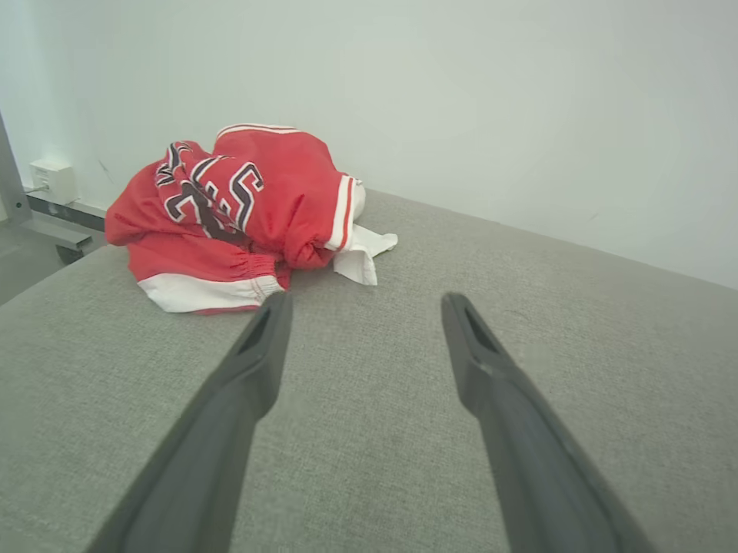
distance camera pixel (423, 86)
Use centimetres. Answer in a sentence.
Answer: Seen from the camera, pixel (423, 86) lies at a depth of 62.8 centimetres.
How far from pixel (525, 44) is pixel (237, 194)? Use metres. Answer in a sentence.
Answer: Between pixel (237, 194) and pixel (525, 44), the distance is 0.533 metres.
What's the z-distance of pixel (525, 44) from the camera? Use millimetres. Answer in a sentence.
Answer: The camera sees pixel (525, 44) at a depth of 573 millimetres.
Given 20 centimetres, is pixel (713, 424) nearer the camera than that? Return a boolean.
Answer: false
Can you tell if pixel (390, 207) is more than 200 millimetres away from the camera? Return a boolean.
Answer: true
